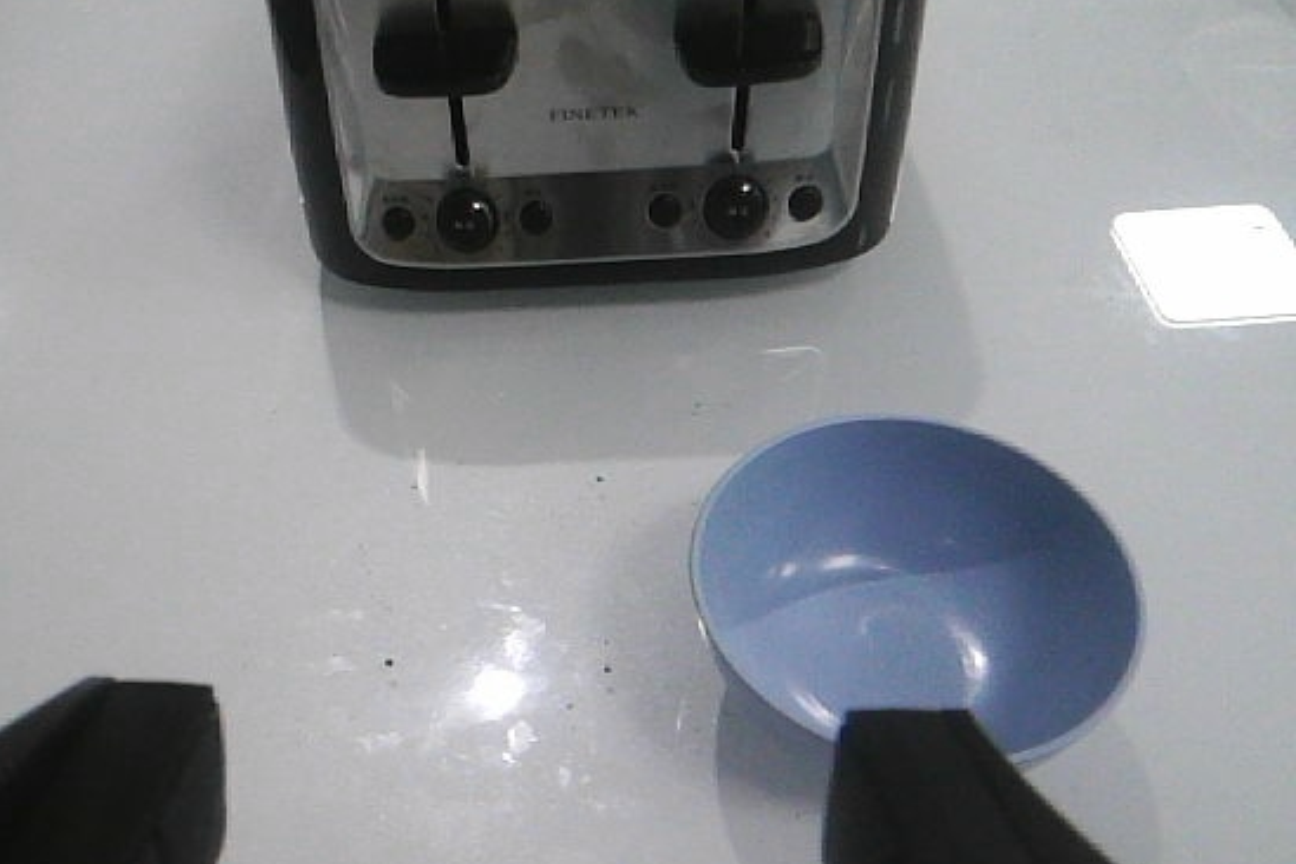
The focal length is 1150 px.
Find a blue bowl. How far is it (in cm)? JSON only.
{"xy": [888, 560], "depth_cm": 41.6}
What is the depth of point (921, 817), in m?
0.09
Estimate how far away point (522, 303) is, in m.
0.54
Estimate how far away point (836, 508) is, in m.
0.41
